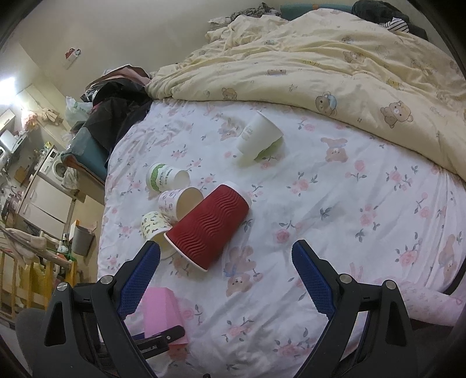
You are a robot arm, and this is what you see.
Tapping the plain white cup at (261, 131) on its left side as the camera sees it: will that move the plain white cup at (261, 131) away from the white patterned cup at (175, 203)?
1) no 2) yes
2

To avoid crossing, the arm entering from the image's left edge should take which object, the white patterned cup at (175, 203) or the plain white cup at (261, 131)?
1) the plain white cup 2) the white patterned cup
2

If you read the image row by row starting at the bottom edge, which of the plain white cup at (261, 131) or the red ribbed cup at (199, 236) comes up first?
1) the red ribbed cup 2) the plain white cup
1

